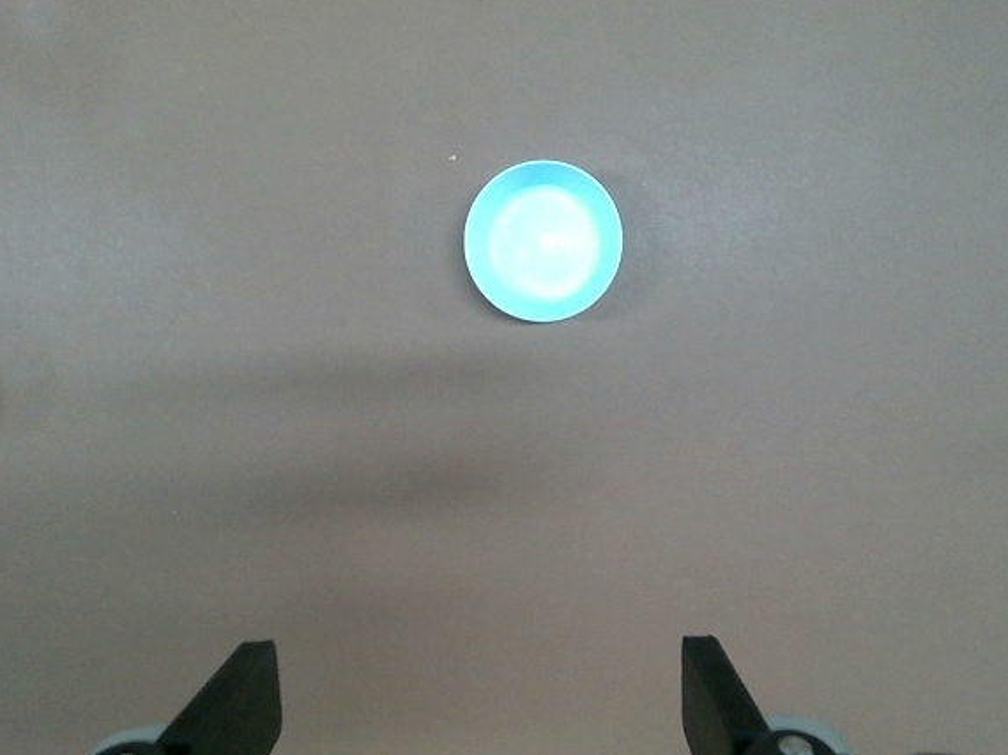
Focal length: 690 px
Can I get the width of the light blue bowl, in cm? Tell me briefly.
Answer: Looks like 12.3cm.
